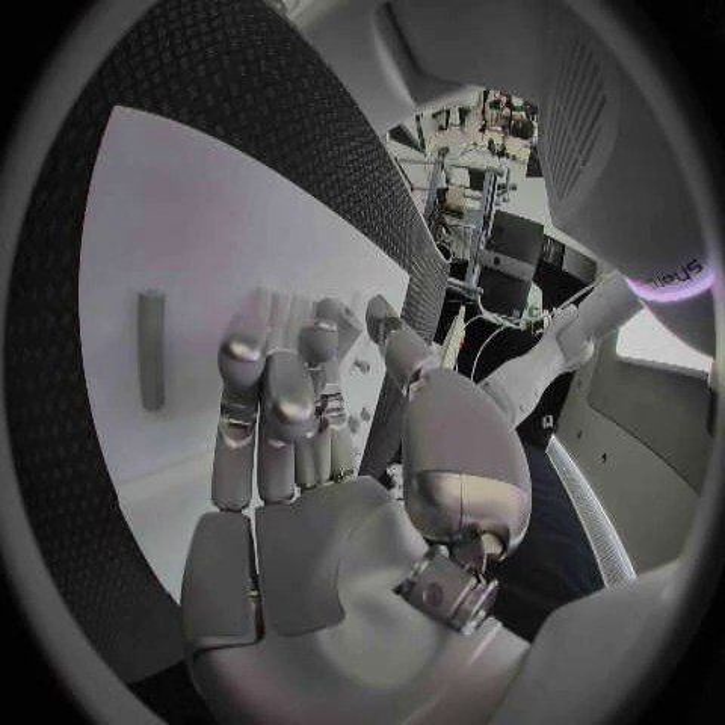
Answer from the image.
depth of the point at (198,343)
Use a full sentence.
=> Seen from the camera, the point at (198,343) lies at a depth of 102 millimeters.
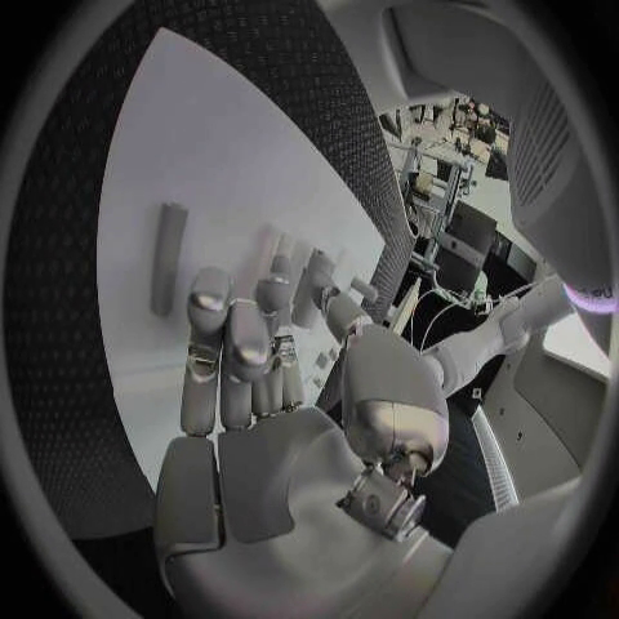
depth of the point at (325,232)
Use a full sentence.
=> Seen from the camera, the point at (325,232) lies at a depth of 177 millimeters.
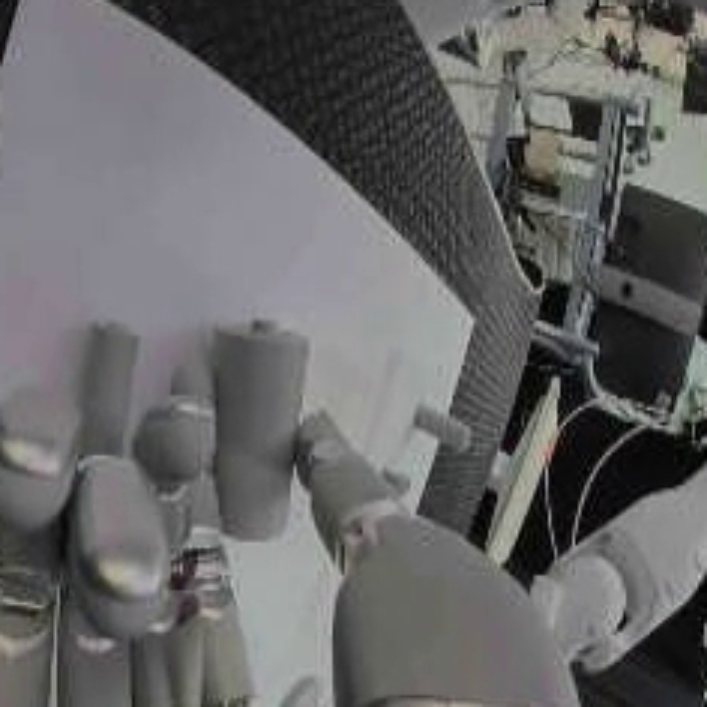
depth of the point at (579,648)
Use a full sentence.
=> Seen from the camera, the point at (579,648) lies at a depth of 330 millimeters.
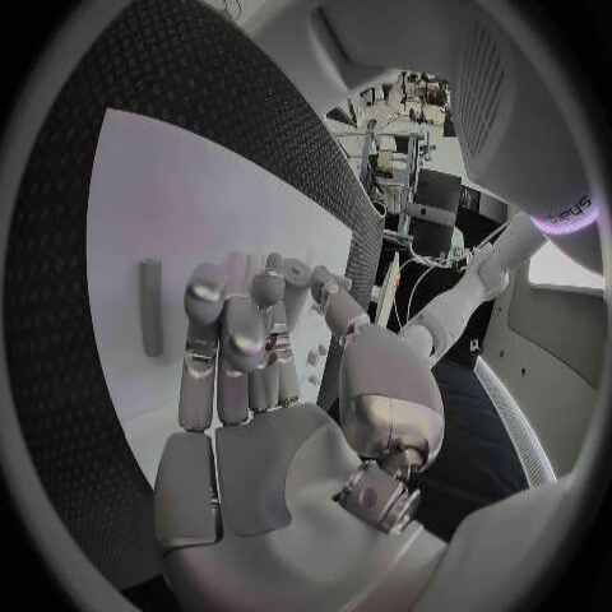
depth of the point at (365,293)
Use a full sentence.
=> Seen from the camera, the point at (365,293) lies at a depth of 585 millimeters.
